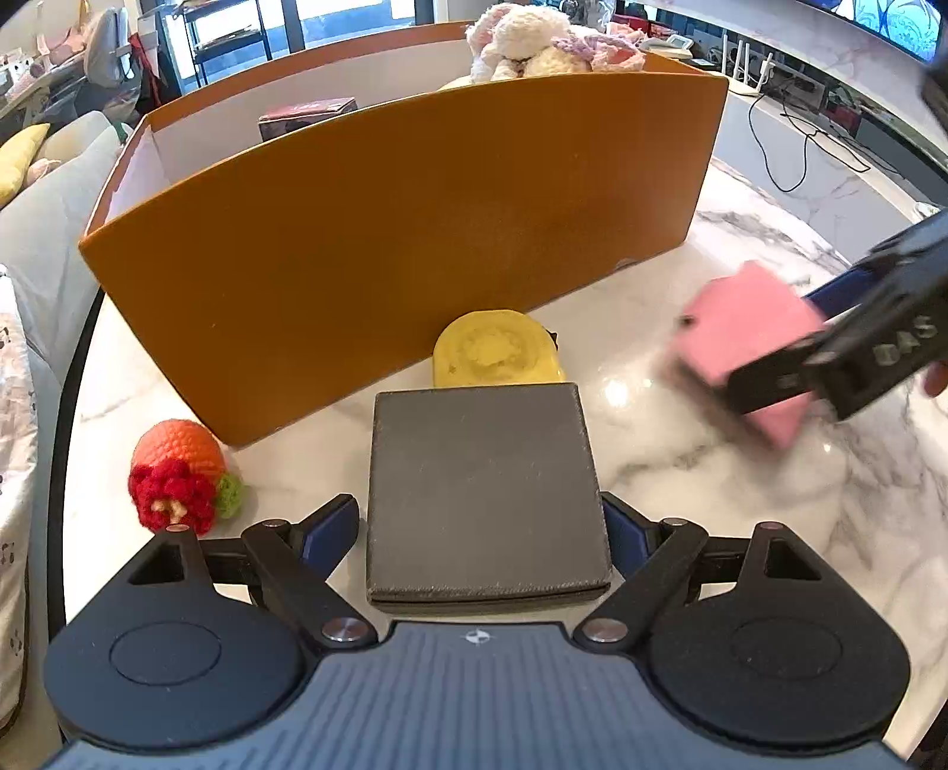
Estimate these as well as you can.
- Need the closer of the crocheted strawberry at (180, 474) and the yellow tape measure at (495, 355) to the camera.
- The crocheted strawberry
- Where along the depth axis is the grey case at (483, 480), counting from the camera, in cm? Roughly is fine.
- Roughly 12 cm
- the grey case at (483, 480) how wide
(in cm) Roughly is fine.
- Roughly 6 cm
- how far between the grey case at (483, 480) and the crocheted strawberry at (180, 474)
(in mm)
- Roughly 101 mm
